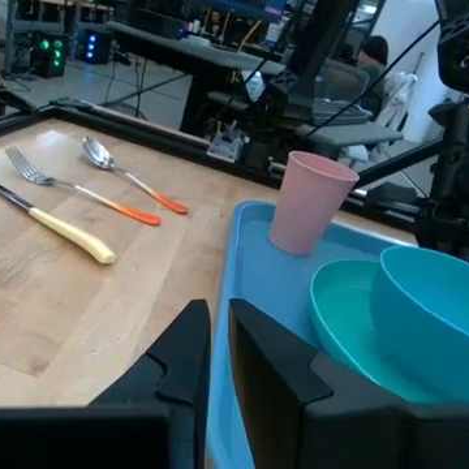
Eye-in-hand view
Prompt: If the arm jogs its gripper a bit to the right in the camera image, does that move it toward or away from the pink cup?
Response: Toward.

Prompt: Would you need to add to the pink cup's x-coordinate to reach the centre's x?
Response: No.

